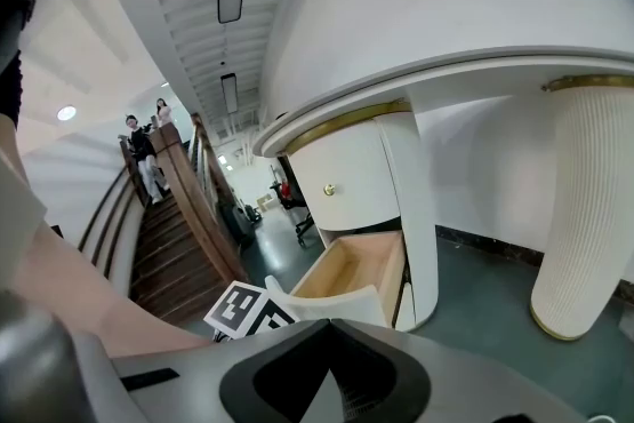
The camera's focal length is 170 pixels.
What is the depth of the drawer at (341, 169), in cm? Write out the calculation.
Actual size ≈ 20.8 cm
Edges: (330, 134), (361, 226)
Size in pixels = √((361 - 330)² + (226 - 134)²) = 97 px
Depth = focal length × actual size / size in pixels = 170 × 20.8 / 97 = 36.5 cm
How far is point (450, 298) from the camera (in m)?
0.606
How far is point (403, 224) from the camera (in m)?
0.396
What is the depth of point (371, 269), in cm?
50.5
